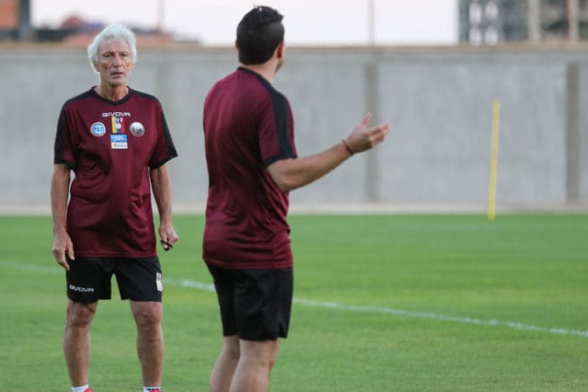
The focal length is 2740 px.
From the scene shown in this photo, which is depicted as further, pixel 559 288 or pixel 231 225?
pixel 559 288

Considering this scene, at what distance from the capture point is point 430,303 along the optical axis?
1048 inches

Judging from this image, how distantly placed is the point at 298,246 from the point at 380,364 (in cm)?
2173

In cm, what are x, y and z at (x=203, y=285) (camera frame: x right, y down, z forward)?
(-100, 100, 3041)

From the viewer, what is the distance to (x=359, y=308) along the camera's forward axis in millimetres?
26013

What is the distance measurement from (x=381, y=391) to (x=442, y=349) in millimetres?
3528

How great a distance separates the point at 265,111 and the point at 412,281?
63.3ft

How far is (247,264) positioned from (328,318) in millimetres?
12736

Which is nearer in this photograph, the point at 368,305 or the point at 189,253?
the point at 368,305

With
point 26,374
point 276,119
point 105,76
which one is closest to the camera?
point 276,119

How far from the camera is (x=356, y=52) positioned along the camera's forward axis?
68.7 meters

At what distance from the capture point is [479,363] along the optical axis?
19.2m

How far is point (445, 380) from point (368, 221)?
117 feet

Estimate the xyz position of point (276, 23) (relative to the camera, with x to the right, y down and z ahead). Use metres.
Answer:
(-0.07, -0.74, 11.66)

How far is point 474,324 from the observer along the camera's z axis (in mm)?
23384

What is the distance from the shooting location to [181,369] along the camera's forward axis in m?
19.2

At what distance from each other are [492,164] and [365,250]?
82.5 feet

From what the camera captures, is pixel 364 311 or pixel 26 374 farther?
pixel 364 311

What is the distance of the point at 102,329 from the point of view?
23.7 metres

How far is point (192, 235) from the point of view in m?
45.6

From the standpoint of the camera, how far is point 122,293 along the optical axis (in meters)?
15.9

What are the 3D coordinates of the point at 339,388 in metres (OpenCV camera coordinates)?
(0.29, 1.22, 17.42)

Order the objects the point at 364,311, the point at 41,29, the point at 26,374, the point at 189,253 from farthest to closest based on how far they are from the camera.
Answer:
the point at 41,29, the point at 189,253, the point at 364,311, the point at 26,374
